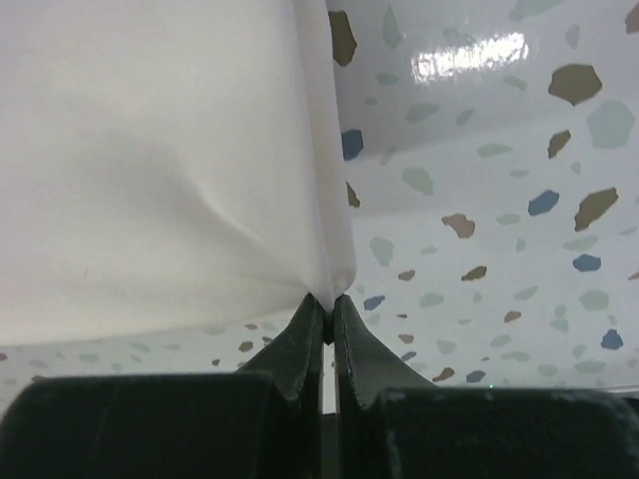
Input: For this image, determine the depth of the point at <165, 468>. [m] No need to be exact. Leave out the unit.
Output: 0.03
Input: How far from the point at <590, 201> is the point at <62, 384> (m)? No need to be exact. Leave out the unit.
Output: 0.23
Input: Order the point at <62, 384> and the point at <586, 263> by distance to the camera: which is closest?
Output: point at <62, 384>
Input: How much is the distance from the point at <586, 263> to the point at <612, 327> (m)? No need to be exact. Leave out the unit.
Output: 0.06
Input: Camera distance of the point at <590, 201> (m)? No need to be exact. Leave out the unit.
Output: 0.20
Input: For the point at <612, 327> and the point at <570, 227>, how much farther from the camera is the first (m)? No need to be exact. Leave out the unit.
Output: 0.04
